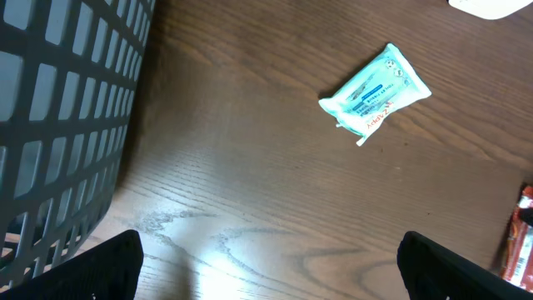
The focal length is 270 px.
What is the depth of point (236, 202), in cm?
35.7
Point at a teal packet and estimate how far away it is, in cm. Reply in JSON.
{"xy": [386, 87], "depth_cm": 34.1}
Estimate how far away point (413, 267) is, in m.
0.09
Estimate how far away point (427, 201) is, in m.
0.41
